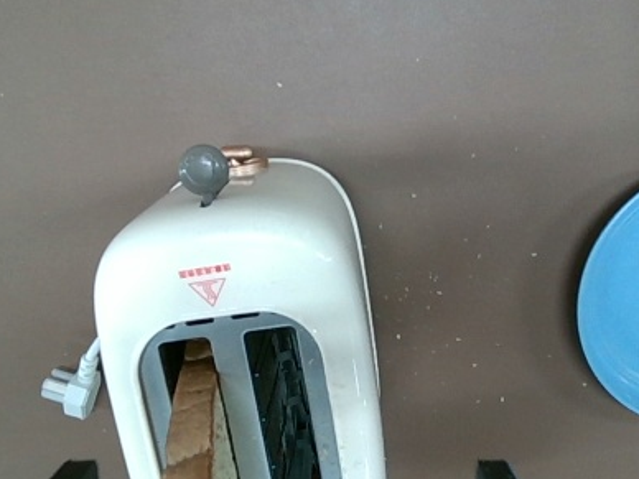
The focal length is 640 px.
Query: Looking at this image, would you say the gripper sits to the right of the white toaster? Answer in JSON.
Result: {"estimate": true}
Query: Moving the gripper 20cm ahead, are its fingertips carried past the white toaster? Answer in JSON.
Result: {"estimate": true}
